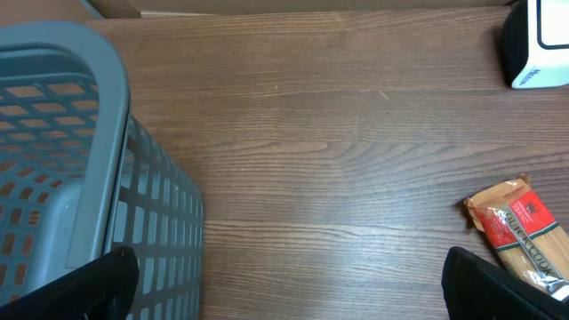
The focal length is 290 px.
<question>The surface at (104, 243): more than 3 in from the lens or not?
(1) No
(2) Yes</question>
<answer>2</answer>
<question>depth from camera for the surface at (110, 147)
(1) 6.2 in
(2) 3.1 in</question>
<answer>1</answer>
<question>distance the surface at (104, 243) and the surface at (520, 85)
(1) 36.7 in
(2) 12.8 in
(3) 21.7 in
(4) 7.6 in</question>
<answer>3</answer>
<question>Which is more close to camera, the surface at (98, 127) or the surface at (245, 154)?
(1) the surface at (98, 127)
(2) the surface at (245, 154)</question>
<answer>1</answer>
